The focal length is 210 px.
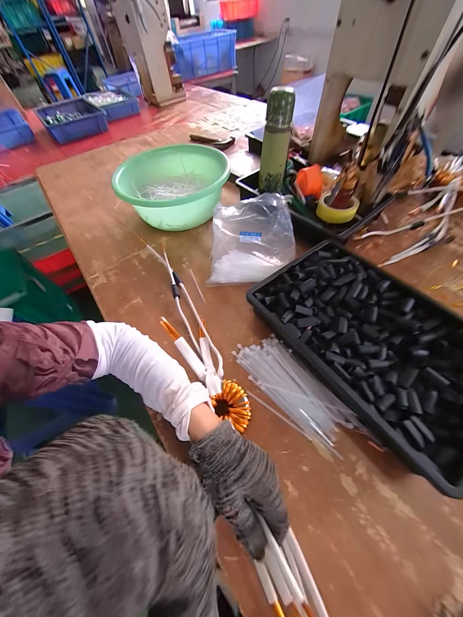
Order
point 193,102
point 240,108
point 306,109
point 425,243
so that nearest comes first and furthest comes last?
1. point 425,243
2. point 306,109
3. point 240,108
4. point 193,102

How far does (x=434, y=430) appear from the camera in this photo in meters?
0.28

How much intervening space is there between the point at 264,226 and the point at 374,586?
1.908ft

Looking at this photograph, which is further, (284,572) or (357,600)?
(357,600)

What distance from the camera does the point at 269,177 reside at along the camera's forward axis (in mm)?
552

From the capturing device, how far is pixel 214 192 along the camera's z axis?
1.682 feet

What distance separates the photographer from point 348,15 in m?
0.48

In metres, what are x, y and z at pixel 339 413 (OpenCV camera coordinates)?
(0.169, 0.164, 0.324)

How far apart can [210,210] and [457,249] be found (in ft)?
2.06

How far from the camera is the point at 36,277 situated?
1.08m

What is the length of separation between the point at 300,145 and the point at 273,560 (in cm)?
95.4

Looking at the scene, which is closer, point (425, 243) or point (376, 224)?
point (425, 243)

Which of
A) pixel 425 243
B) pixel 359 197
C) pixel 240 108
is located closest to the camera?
pixel 425 243

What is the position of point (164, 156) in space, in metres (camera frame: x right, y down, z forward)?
(-0.205, -0.467, 0.639)

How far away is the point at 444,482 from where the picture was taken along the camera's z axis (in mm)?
231

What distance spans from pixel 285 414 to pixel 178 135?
1227mm

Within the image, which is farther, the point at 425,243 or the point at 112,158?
the point at 112,158

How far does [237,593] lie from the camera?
0.24 m

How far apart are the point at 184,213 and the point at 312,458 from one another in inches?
23.16

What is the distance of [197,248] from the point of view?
0.56m

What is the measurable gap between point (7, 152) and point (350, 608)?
1.65 m

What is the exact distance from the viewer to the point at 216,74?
158.8 centimetres

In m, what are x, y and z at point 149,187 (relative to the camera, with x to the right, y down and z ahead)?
(-0.251, -0.371, 0.636)
